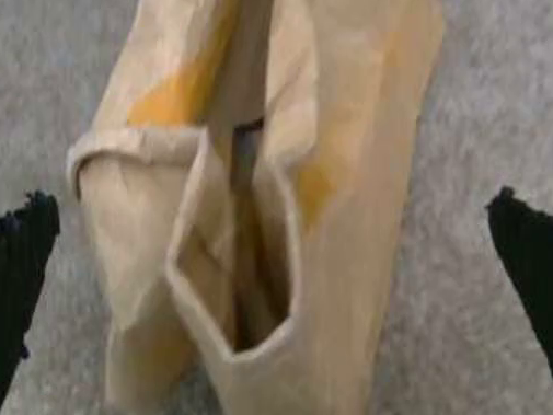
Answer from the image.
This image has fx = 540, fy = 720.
(1) Is the spot at [47, 48] or the spot at [536, 108] the nearer one?
Solution: spot at [536, 108]
(2) Is the spot at [520, 174] more distant from the camera than 8 cm?
Solution: yes
(3) Please determine how far apart the spot at [47, 48] and the spot at [520, 174] are. Use cm. Number only.
Solution: 18.6
(4) How far from the camera would you say the spot at [446, 223] is in cm? Number only.
Solution: 16.4
(5) How long would a straight line from the spot at [536, 108] to the spot at [482, 96] be in cm? Number only.
Solution: 1.6
(6) How far is the spot at [91, 4] from where the picture was taken in cm? Number only.
Solution: 23.2
(7) Distance of the spot at [507, 341] from camera < 23 cm?
Solution: yes
